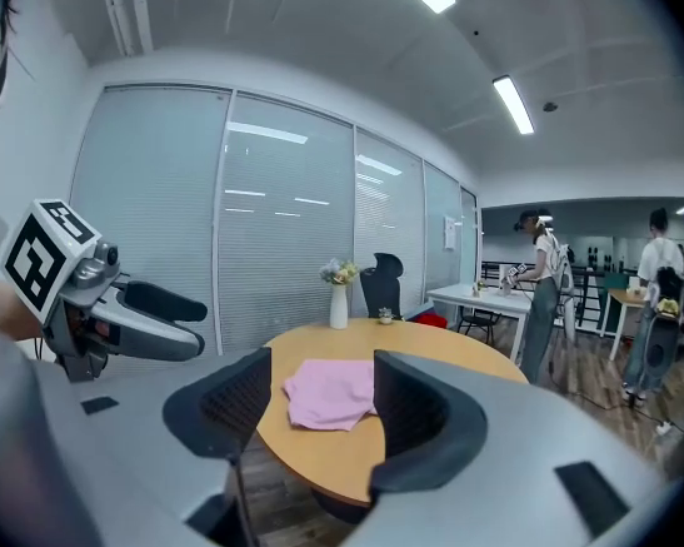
If I'm looking through this camera, how far away is pixel (477, 209)? Reply in plain English.
The camera is 323 cm from pixel (477, 209).
Tell me how far into the scene pixel (209, 293) sits, measured from the camera. Reply in plain English.
The camera is 102 cm from pixel (209, 293).
Is the separation between pixel (233, 104) and the camera under 50 cm? Answer yes or no.
no
Is pixel (295, 205) less than 160 cm away from where the picture was taken? Answer yes or no.
yes
Which is the far one, pixel (334, 97) or pixel (403, 219)? Reply in plain English.
Pixel (403, 219), by depth.
What distance is pixel (388, 238) from the camera at? Reply in plain English.
The camera is 184 cm from pixel (388, 238).
